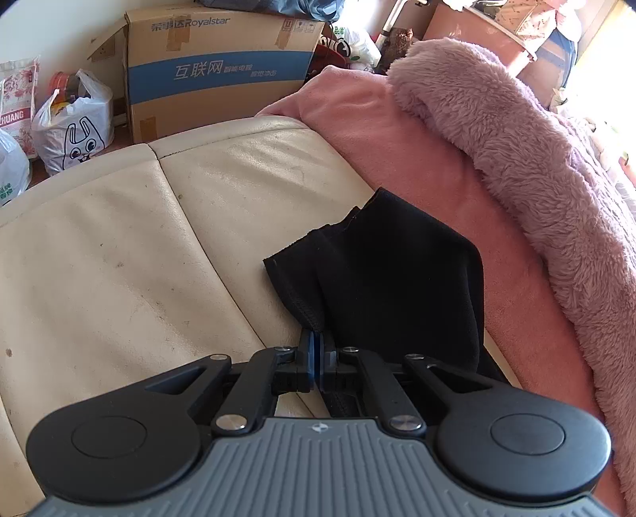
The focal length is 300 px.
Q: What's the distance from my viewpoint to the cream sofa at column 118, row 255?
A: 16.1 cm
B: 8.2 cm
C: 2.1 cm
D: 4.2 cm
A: A
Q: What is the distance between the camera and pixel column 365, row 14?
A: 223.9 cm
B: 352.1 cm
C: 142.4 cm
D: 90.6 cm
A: D
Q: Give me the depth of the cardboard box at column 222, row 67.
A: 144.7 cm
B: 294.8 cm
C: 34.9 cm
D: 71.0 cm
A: D
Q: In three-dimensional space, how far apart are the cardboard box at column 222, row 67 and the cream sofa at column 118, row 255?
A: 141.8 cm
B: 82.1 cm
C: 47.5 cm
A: B
